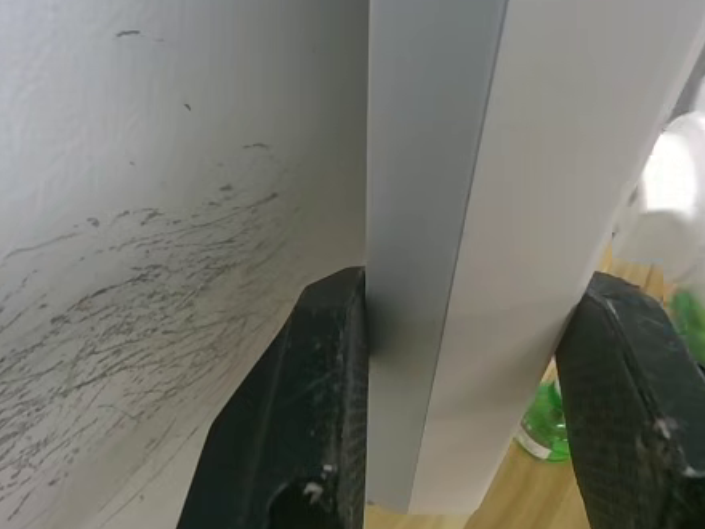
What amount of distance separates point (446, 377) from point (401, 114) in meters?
0.042

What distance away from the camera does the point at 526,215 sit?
0.069 m

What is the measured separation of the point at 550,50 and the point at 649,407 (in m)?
0.036

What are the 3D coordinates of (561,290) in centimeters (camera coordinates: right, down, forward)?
(2.6, 0.3, 7.7)

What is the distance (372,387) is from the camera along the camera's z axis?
97 millimetres

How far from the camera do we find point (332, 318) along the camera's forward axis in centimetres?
8.0

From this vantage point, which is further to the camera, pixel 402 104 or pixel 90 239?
pixel 90 239

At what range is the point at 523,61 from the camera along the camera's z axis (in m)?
0.059

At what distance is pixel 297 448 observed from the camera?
64mm

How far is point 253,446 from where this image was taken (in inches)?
2.58

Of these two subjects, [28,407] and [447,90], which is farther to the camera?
[28,407]

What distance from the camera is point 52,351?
0.348 feet

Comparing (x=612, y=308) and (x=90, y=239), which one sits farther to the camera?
(x=90, y=239)

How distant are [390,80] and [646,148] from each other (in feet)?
0.092

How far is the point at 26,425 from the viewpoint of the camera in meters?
0.110

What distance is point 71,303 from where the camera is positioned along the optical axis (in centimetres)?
10.4

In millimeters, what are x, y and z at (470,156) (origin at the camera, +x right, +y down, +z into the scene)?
(12, -11, 66)

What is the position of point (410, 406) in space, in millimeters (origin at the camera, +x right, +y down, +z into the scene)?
(9, 22, 99)

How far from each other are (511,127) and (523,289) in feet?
0.073

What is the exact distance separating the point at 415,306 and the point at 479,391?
21 millimetres

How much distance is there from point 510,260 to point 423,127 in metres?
0.020
